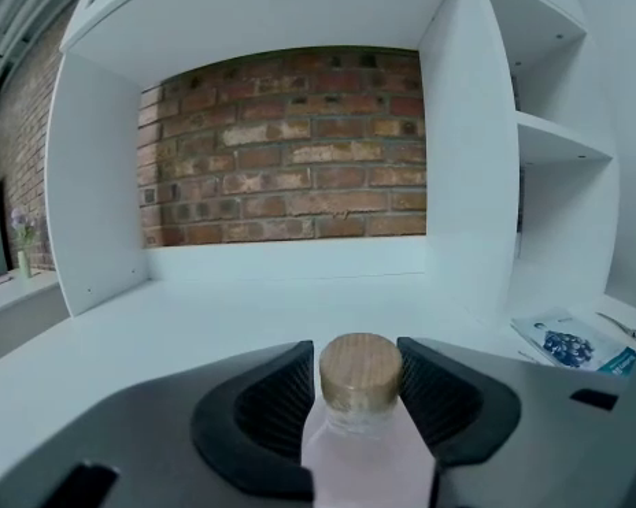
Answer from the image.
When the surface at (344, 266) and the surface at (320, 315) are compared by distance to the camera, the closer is the surface at (320, 315).
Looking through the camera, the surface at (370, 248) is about 401 millimetres away.
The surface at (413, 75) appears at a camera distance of 372 millimetres.
